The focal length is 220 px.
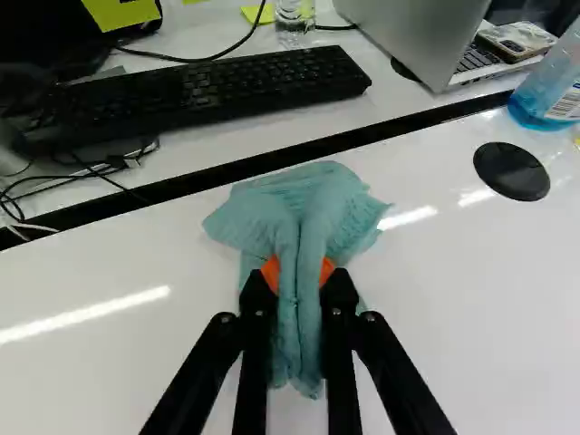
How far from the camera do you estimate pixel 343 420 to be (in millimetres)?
79

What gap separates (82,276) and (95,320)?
0.161ft

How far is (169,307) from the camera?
195mm

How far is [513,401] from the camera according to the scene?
6.35 inches

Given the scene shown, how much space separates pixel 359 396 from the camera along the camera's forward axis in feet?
0.54

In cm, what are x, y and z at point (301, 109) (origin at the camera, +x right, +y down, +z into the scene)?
(0.5, -16.2, 30.1)

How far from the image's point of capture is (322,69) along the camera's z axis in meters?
0.30

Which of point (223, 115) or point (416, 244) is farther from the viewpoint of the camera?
point (223, 115)

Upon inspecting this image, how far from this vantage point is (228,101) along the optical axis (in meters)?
0.27

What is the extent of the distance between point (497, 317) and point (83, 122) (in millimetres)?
476

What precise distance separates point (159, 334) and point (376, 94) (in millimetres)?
391

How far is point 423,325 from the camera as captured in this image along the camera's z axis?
18.7cm

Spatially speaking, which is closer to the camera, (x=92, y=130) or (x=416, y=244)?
(x=416, y=244)

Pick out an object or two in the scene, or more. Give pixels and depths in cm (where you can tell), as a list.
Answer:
- green towel [307,213]
- open laptop [420,36]: 28.5 cm
- black keyboard [227,90]: 27.2 cm
- black round cap [512,172]: 25.6 cm

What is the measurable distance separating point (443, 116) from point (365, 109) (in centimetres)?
11.7

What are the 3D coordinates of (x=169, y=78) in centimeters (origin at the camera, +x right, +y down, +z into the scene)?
(-17.3, -19.9, 28.8)

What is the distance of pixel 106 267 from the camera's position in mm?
212

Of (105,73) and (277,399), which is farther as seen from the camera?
(105,73)
